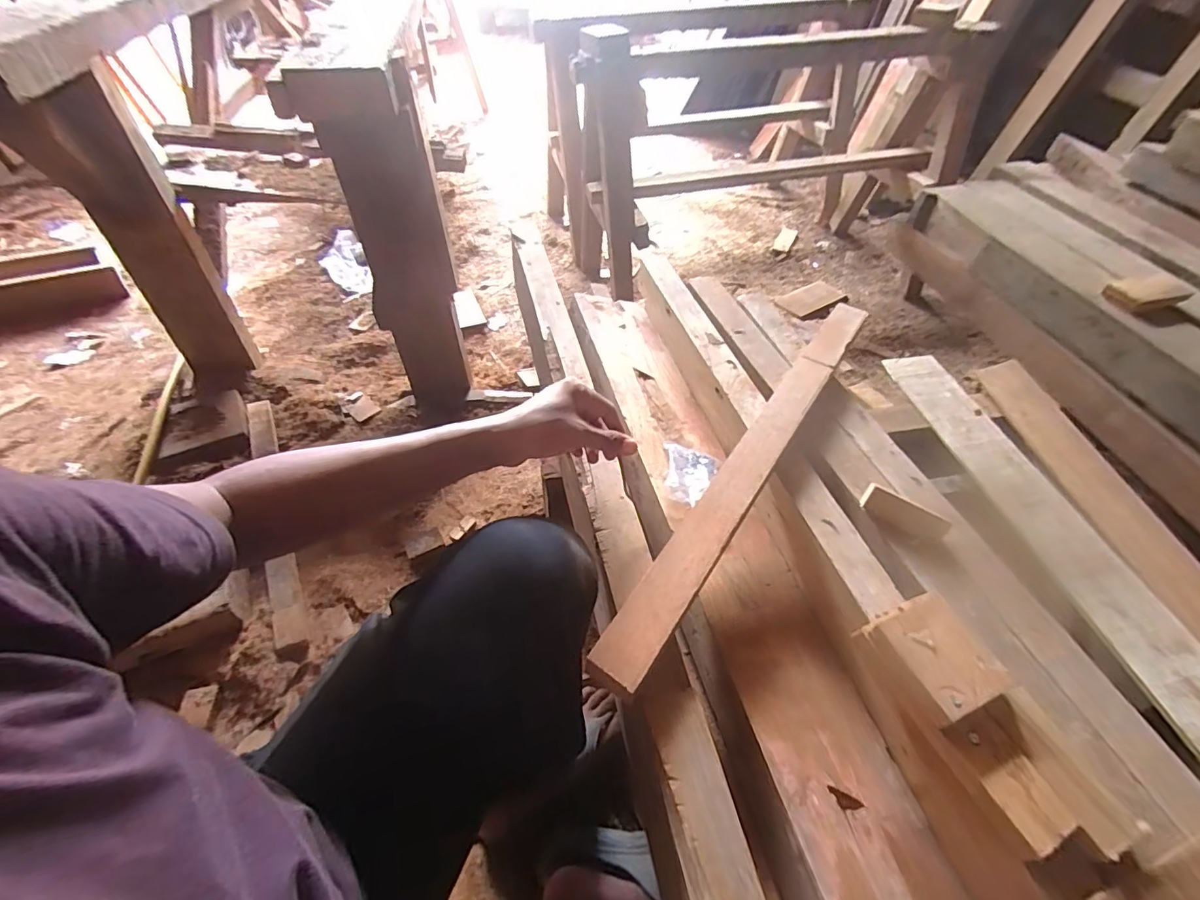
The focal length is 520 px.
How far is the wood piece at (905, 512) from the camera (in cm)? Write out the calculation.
Opposite edges: (862, 495), (944, 536)
Actual size ≈ 10.0 cm
Size in pixels = √((944 - 862)² + (536 - 495)²) = 92 px
Distance = focal length · actual size / size in pixels = 520 · 10.0 / 92 = 56.5 cm
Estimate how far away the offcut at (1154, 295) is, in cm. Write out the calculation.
Opposite edges: (1106, 299), (1192, 286)
Actual size ≈ 14.2 cm
Size in pixels = √((1192 - 1106)² + (299 - 286)²) = 87 px
Distance = focal length · actual size / size in pixels = 520 · 14.2 / 87 = 84.9 cm
